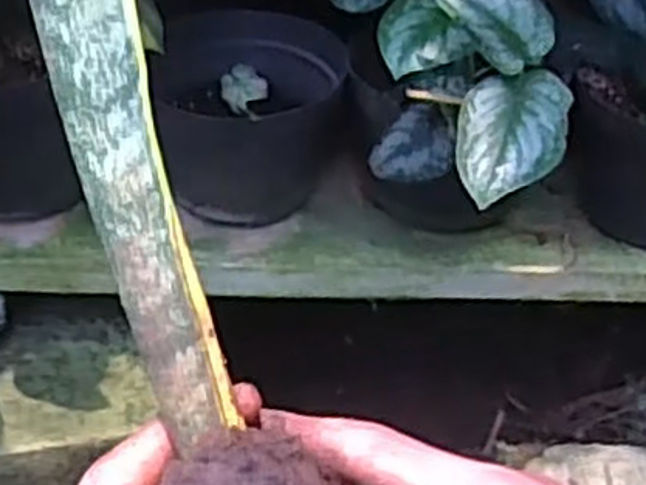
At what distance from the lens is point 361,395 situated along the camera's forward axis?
1167 millimetres

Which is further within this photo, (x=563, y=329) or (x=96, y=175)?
(x=563, y=329)

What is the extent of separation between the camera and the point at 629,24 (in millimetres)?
856

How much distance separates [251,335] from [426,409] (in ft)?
0.699

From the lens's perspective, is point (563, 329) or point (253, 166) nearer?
point (253, 166)

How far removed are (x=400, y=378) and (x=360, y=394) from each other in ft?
0.160

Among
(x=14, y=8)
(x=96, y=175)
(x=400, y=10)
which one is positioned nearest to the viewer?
(x=96, y=175)

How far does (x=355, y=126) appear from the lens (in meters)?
0.893

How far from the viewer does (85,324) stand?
89.2 cm

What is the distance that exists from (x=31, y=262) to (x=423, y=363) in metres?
0.512

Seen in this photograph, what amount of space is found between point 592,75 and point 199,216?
0.343 meters

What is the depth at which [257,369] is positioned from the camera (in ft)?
3.813

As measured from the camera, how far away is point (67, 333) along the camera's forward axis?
34.33 inches

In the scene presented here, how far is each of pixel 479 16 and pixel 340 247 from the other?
26.7 cm

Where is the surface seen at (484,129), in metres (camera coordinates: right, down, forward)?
(0.097, -0.069, 0.629)

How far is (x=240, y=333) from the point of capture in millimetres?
1161

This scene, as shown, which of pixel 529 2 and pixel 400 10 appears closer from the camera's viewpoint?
pixel 529 2

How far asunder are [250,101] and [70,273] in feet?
0.694

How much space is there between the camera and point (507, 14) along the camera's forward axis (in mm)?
634

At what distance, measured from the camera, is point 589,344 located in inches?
42.55

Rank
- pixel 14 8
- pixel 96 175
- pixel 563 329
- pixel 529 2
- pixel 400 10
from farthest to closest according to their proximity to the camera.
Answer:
pixel 563 329
pixel 14 8
pixel 400 10
pixel 529 2
pixel 96 175

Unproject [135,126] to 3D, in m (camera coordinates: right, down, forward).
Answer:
(-0.043, -0.027, 0.231)

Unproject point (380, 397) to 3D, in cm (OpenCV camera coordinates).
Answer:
(6.3, 17.4, 116.8)
